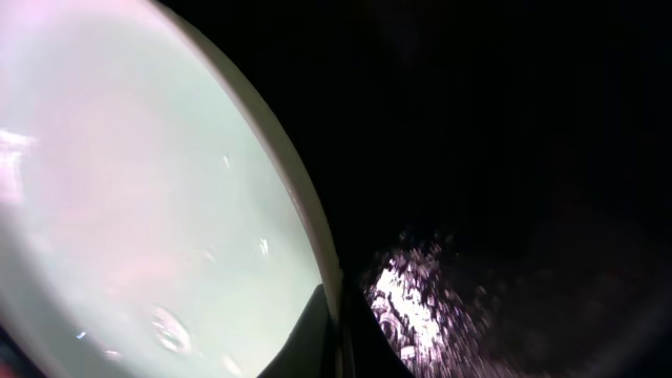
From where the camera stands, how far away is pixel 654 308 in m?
0.099

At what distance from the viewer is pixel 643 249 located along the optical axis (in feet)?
0.315

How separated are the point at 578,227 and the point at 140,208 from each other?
154mm

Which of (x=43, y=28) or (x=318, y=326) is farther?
(x=43, y=28)

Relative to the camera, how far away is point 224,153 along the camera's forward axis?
11.7cm

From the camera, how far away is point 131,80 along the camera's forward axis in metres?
0.121

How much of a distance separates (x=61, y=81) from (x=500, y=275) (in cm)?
17.4

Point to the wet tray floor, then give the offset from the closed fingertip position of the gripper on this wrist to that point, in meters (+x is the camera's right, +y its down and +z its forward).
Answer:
(504, 158), offset (0.051, -0.044, 0.006)

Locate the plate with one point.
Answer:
(137,189)

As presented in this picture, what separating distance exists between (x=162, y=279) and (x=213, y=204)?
0.154 feet

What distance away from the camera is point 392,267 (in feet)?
0.397

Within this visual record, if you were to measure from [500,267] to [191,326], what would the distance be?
123mm

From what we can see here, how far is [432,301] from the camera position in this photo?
12.0 cm

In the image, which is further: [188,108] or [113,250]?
[113,250]

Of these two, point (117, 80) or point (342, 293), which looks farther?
point (117, 80)

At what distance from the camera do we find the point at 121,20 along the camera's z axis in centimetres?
11.4

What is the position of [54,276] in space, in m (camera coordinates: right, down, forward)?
(-0.133, 0.042, 0.160)

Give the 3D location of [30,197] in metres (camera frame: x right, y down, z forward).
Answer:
(-0.136, 0.005, 0.152)

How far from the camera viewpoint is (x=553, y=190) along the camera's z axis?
99mm
